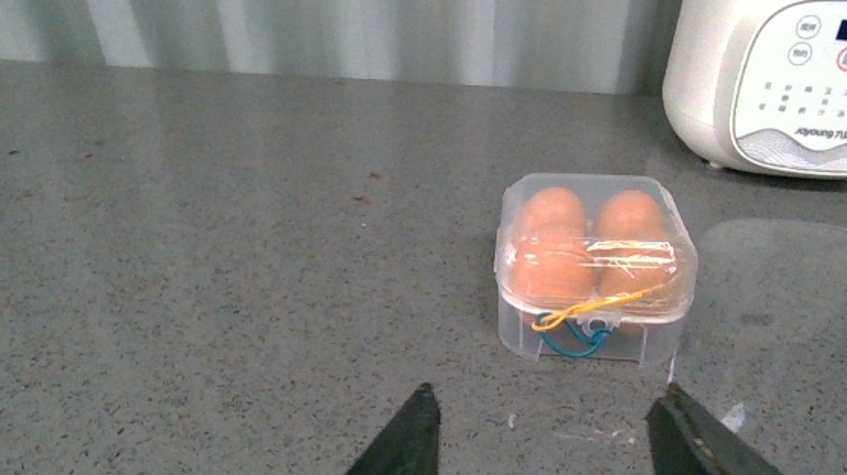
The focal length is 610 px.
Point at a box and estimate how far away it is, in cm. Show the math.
Position in the image: (594, 251)
Edge pixels: (494, 263), (695, 272)
Apparent span = √((695 − 494)² + (272 − 263)²) = 201 px
Actual span ≈ 10.0 cm
Depth = focal length × actual span ÷ apparent span = 610 × 10.0 ÷ 201 = 30.3 cm
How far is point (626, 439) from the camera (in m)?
0.274
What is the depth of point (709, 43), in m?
0.492
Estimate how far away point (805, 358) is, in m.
0.329
